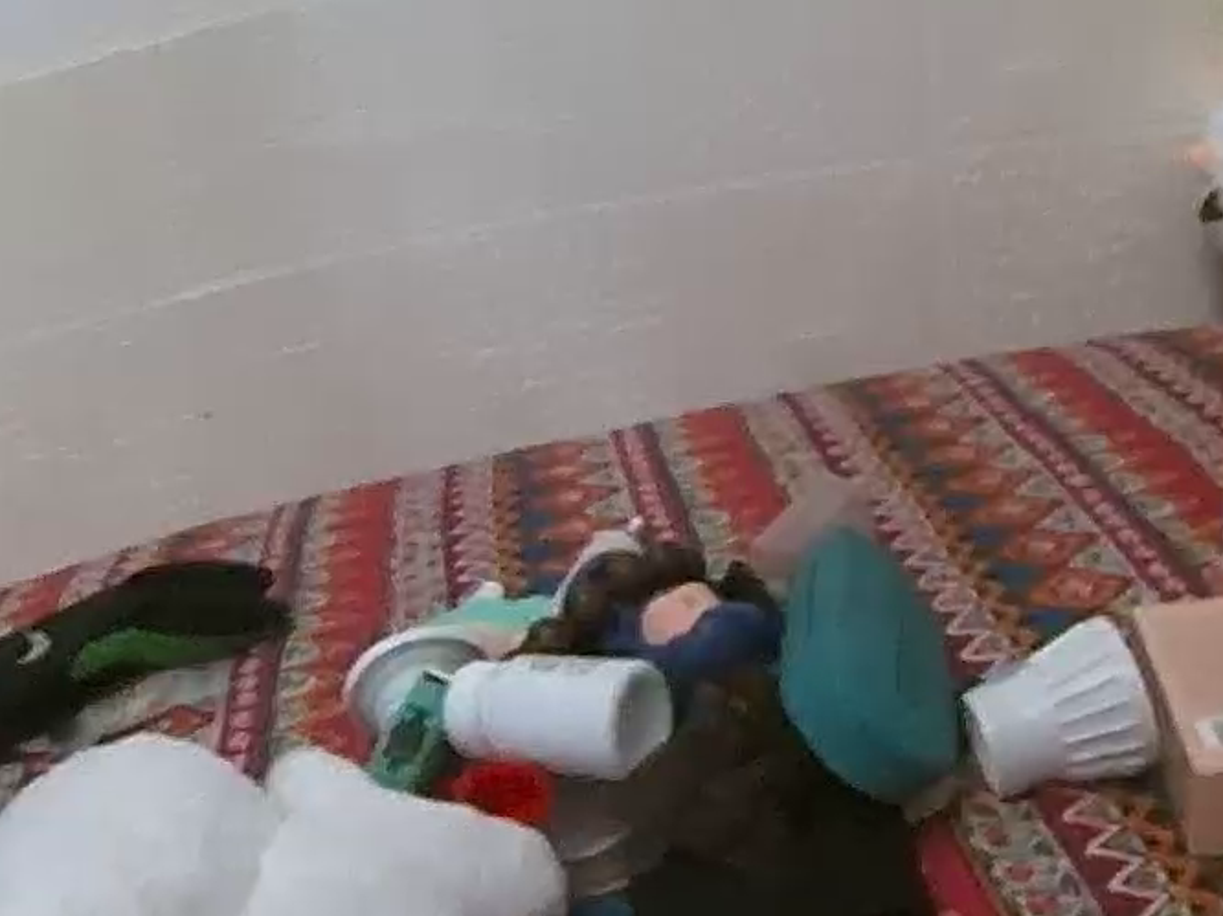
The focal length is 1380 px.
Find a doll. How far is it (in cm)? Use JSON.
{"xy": [674, 619], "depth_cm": 52.0}
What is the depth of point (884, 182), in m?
0.864
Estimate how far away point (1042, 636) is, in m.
0.581
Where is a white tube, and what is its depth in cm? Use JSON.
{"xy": [564, 711], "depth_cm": 47.8}
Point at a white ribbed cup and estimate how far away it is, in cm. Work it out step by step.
Position in the image: (1060, 705)
Edge pixels: (968, 719), (1150, 691)
Apparent size = sqrt((1150 - 968)^2 + (719 - 691)^2) = 184 px
True size: about 6.6 cm
Depth = focal length * true size / apparent size = 1380 * 6.6 / 184 = 49.5 cm
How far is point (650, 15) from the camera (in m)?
0.791
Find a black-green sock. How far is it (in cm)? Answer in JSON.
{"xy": [87, 665], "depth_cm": 59.2}
